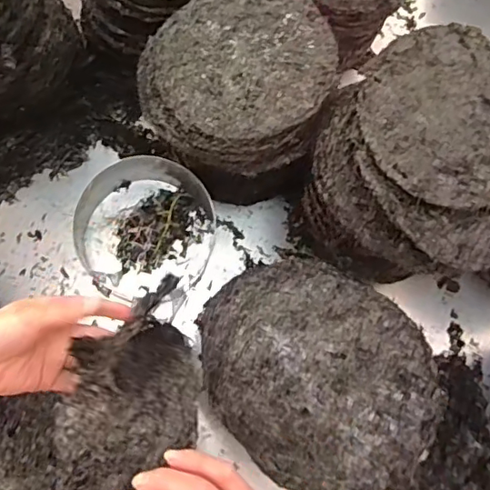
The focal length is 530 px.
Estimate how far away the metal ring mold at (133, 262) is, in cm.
71.5
